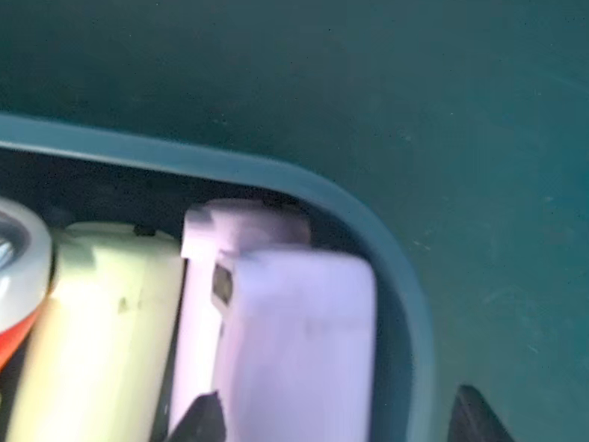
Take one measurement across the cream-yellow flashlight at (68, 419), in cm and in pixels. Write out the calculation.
Physical span ≈ 3.8 cm
Edges: (12, 406), (150, 439)
Apparent span = √((150 − 12)² + (439 − 406)²) = 142 px
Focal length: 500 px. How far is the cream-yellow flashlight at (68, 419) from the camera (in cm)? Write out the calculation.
Distance from the camera = focal length × physical span / apparent span = 500 × 3.8 / 142 = 13.4 cm
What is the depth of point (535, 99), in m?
0.20
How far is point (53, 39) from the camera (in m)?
0.15
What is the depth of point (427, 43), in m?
0.19
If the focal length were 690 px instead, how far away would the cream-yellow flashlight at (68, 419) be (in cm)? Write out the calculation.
Distance from the camera = focal length × physical span / apparent span = 690 × 3.8 / 142 = 18.5 cm
